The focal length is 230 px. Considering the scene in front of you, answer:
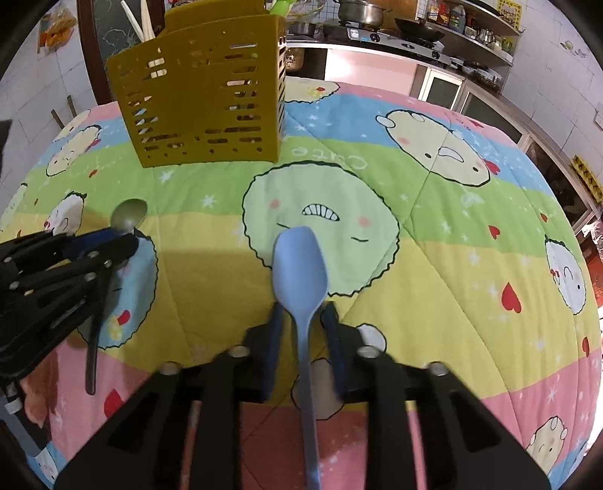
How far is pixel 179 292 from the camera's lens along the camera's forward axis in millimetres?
128

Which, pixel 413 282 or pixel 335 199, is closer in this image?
pixel 413 282

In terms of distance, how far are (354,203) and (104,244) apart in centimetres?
18.3

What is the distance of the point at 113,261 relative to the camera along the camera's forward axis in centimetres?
11.7

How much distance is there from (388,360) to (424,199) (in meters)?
0.15

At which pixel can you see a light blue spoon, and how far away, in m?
(299, 264), 0.133 m

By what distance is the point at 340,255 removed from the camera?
0.14 metres

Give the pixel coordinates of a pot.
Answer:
(358,11)

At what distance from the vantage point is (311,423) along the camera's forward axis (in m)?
0.09

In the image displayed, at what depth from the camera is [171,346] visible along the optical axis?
0.11m

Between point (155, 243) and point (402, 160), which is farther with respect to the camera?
point (402, 160)

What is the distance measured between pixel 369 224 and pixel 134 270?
0.17 meters

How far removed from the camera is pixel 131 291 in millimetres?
124

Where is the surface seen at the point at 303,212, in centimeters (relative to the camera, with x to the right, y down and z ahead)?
(0.1, -2.4, 16.0)

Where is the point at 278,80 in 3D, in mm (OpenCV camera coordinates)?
(-18, -125, 142)

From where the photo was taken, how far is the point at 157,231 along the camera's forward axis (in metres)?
0.15

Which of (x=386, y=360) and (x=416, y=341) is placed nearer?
(x=386, y=360)

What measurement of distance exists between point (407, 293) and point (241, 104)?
7.11 inches

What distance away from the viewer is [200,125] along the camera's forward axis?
0.539 ft

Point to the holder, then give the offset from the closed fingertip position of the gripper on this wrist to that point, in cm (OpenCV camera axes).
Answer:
(203, 98), offset (-7.9, -15.4, 1.4)
